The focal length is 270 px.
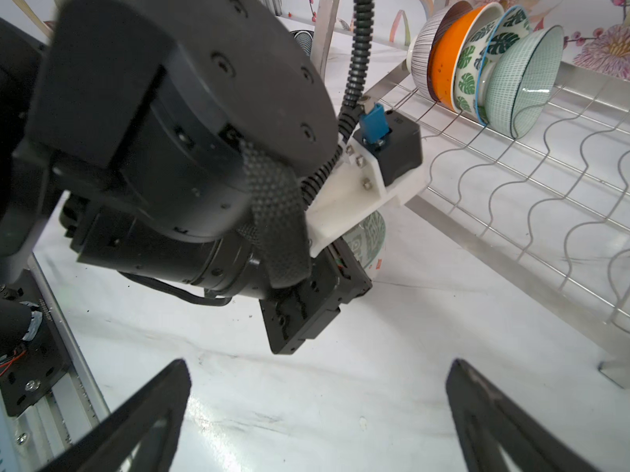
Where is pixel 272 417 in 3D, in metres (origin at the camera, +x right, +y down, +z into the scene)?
(-0.043, 0.170, 0.272)

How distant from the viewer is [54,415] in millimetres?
309

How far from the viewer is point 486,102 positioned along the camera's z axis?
1.007 feet

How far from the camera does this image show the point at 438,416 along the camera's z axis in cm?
25.1

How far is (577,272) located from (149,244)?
390mm

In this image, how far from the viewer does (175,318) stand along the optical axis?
33.7 centimetres

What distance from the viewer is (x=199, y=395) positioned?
0.960ft

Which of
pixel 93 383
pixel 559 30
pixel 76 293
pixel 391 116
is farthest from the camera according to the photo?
pixel 76 293

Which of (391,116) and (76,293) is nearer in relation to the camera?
(391,116)

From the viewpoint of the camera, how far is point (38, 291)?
384 mm

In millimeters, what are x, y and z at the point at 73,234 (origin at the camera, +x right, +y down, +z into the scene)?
(-93, -1, 101)

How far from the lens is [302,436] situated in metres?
0.262

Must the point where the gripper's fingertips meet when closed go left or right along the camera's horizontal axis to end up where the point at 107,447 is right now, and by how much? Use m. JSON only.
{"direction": "left", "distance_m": 0.046}

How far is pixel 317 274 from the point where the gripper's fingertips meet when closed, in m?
0.065

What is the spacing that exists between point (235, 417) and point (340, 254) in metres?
0.220

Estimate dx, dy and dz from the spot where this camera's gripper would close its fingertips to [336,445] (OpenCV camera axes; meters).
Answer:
(0.020, 0.136, 0.158)

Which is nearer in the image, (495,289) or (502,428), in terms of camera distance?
(502,428)

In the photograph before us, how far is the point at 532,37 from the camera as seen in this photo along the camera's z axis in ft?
0.878

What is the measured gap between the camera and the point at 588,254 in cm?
28.7

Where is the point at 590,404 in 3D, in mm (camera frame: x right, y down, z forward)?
(241, 138, 237)

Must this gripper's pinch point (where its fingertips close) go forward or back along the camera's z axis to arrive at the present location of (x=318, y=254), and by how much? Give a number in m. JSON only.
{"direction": "forward", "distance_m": 0.062}

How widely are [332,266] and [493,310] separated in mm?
229

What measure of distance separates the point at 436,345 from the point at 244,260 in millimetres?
230

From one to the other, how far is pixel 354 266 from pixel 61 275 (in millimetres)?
464

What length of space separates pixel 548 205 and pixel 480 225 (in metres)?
0.082

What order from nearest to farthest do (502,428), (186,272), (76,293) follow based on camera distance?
(502,428)
(186,272)
(76,293)

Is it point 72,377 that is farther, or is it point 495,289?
point 72,377
